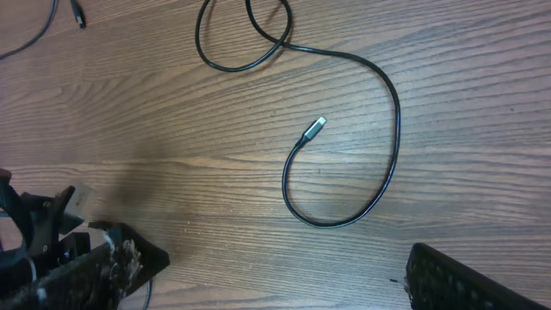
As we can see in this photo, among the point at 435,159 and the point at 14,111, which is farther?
the point at 14,111

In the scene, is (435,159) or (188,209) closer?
(435,159)

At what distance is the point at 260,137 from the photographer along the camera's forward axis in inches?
13.20

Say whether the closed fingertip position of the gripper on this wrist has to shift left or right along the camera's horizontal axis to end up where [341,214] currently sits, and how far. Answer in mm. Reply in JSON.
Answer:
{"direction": "right", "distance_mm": 75}

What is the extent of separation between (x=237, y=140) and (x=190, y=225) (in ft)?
0.420

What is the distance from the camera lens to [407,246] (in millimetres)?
284

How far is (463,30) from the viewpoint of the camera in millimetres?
271

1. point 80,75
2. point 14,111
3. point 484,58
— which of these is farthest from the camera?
point 14,111

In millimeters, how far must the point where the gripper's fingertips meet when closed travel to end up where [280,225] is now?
237

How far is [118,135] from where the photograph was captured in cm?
40.4

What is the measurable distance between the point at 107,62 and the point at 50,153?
18.1 centimetres

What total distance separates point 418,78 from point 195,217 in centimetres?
30.7

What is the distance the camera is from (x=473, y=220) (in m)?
0.266

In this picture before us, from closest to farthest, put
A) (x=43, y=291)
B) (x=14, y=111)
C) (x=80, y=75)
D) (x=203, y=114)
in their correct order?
(x=43, y=291) → (x=203, y=114) → (x=80, y=75) → (x=14, y=111)

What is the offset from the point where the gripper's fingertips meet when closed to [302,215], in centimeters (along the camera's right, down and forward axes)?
(3.4, 3.6, 22.4)

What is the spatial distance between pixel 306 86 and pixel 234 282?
0.829ft

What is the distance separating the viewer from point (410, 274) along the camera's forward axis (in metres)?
0.094

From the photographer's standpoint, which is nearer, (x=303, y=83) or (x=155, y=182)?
(x=303, y=83)

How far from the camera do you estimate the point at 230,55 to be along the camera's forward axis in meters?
0.349

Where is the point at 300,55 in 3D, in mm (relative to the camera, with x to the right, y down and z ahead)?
(31, -113, 321)

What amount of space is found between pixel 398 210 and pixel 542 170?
0.128 meters

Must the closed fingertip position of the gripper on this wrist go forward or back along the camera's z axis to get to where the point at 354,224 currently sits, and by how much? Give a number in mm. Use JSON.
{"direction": "forward", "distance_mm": 206}

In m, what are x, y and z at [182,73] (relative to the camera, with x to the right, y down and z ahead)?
(-0.121, -0.107, 0.371)

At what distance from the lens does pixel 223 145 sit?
1.150ft

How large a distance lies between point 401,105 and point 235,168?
20.0 centimetres

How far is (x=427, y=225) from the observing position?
0.914ft

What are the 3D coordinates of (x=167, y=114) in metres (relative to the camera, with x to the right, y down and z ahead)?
(-0.143, -0.053, 0.377)
